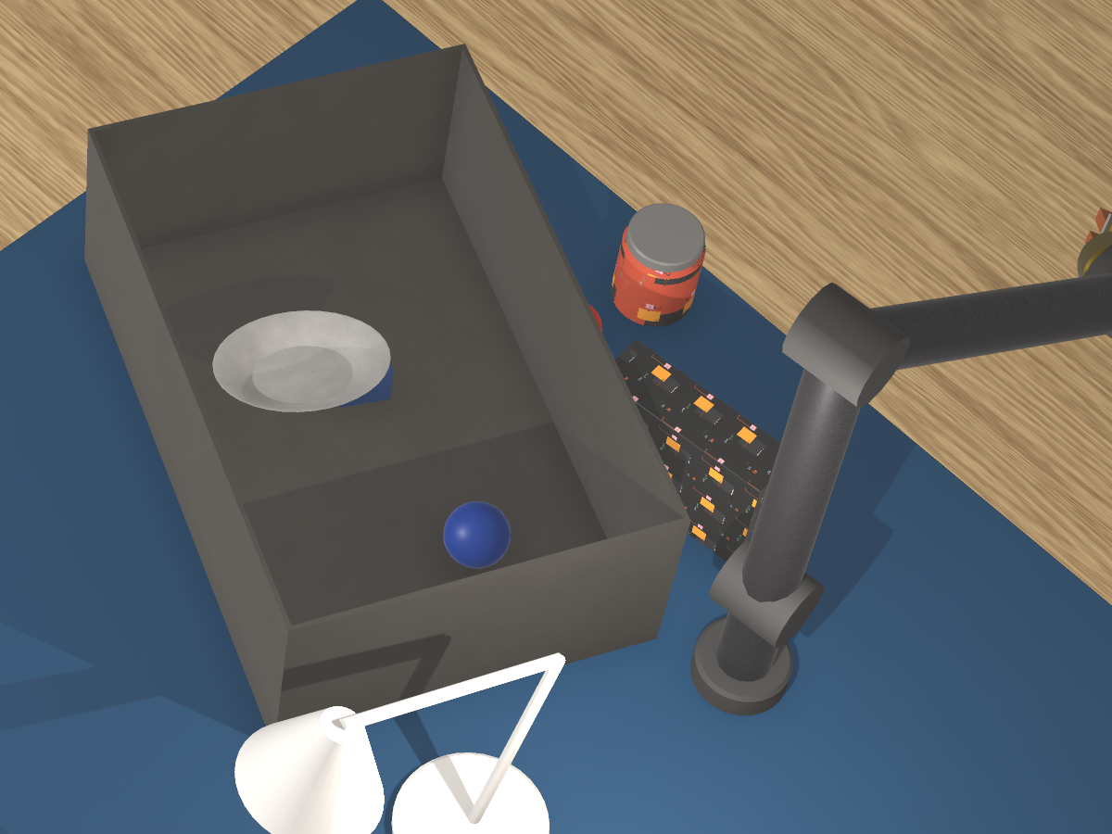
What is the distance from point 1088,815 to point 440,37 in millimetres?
1693

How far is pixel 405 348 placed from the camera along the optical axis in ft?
12.076

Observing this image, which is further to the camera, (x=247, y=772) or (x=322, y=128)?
(x=322, y=128)

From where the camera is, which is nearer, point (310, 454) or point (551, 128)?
point (310, 454)

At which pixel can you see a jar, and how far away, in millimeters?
[659,265], 3649 millimeters

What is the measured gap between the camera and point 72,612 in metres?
3.462

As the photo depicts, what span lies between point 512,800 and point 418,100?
75.6 cm

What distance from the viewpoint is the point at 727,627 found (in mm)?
3429

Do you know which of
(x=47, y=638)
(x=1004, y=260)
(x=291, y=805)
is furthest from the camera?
(x=1004, y=260)

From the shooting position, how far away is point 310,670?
130.15 inches

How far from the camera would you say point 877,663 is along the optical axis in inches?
139.50

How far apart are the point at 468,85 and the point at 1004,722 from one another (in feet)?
2.760

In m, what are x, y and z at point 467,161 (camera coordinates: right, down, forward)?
(-0.092, -0.266, 3.711)

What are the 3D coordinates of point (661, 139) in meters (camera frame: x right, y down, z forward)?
(0.139, -0.366, 4.699)

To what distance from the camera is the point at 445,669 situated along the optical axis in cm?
340.9

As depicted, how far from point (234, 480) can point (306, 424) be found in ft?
0.328

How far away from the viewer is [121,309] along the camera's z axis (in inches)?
140.81

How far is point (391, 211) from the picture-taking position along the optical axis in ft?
12.392
